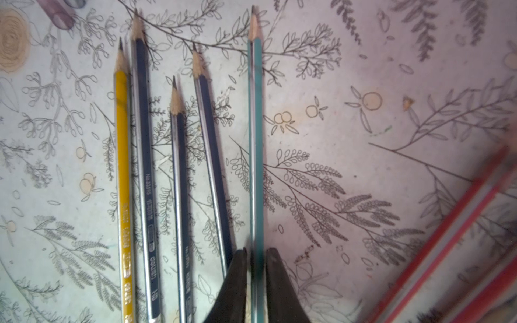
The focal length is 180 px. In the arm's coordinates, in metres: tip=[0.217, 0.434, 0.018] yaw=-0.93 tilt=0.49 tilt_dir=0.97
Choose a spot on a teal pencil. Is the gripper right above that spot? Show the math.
Teal pencil: at (256, 140)
Going straight down, the gripper lands at: (256, 260)
Offset right in the image: about 0.000 m
Offset up in the image: about 0.060 m
Image right, in the arm's axes = (cos(yaw), sin(yaw)) = (cos(-0.93), sin(-0.93)) = (0.598, -0.802)
Image up, in the arm's axes = (-sin(yaw), cos(yaw)) = (0.802, 0.598)
Move = offset right * image right + offset up * image up = 0.000 * (0.598, -0.802) + 0.060 * (0.802, 0.598) = (0.048, 0.036) m
Goal = tip + move = (0.217, 0.434) + (0.048, 0.036) = (0.265, 0.470) m
Distance to move = sqrt(0.048^2 + 0.036^2) = 0.060 m
Lined up (within 0.02 m)? 0.060 >= 0.02, so no
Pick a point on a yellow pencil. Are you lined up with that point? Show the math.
Yellow pencil: at (121, 167)
Going straight down, the gripper lands at: (256, 260)
Offset right in the image: about -0.078 m
Offset up in the image: about 0.046 m
Image right, in the arm's axes = (cos(yaw), sin(yaw)) = (cos(-0.93), sin(-0.93)) = (0.598, -0.802)
Image up, in the arm's axes = (-sin(yaw), cos(yaw)) = (0.802, 0.598)
Move = offset right * image right + offset up * image up = -0.078 * (0.598, -0.802) + 0.046 * (0.802, 0.598) = (-0.010, 0.090) m
Goal = tip + move = (0.217, 0.434) + (-0.010, 0.090) = (0.207, 0.524) m
Distance to move = sqrt((-0.010)^2 + 0.090^2) = 0.091 m
Lined up (within 0.02 m)? 0.091 >= 0.02, so no
